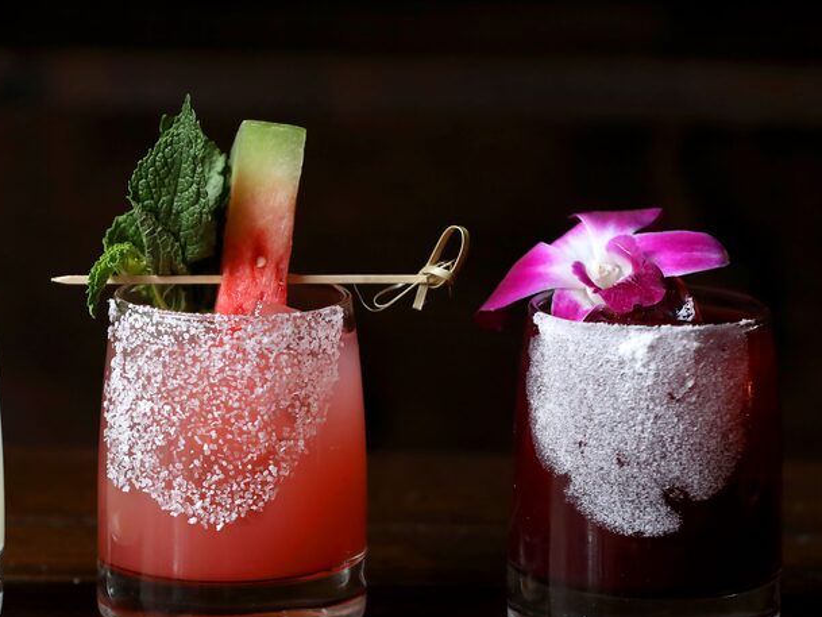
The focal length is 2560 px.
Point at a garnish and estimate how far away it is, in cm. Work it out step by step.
Location: (609, 265)
Opposite edges: (479, 308), (720, 243)
Size in pixels = √((720 − 479)² + (308 − 243)²) = 250 px
True size ≈ 7.0 cm
Depth = focal length × true size ÷ size in pixels = 2560 × 7.0 ÷ 250 = 71.7 cm
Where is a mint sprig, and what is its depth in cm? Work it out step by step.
Location: (168, 211)
Opposite edges: (92, 313), (195, 111)
Size in pixels = √((195 − 92)² + (313 − 111)²) = 227 px
True size ≈ 6.5 cm
Depth = focal length × true size ÷ size in pixels = 2560 × 6.5 ÷ 227 = 73.3 cm
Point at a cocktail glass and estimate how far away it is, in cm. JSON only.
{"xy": [648, 488], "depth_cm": 70.9}
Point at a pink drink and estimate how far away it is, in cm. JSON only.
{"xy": [234, 474], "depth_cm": 72.5}
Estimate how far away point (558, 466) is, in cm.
72.0
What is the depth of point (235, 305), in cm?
73.6
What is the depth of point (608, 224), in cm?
72.2
